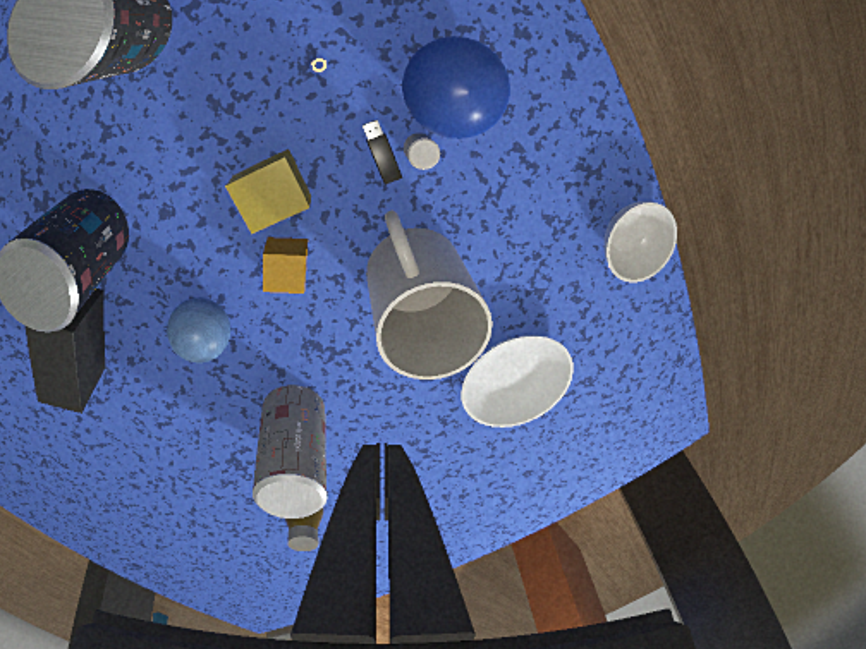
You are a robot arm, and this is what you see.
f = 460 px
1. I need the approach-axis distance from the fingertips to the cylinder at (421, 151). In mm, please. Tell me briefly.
254 millimetres.
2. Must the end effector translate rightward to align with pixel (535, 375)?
Yes.
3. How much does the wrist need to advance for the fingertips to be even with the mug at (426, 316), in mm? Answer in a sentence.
It's 258 millimetres.
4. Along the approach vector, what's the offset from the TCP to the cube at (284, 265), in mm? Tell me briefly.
232 millimetres or so.
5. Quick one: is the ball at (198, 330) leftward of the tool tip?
Yes.
